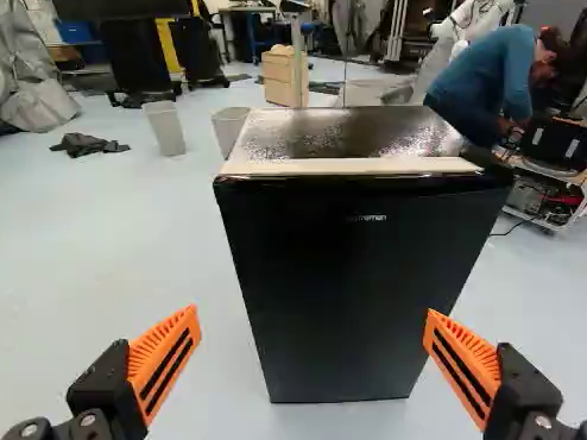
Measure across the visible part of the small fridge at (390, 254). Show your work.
Real span ≈ 44.5 cm
Edges: (233, 256), (479, 253)
Span in pixels = sqrt((479 - 233)^2 + (256 - 253)^2) = 246 px
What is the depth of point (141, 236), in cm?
160.0
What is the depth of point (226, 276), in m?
1.350
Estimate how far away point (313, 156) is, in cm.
49.7
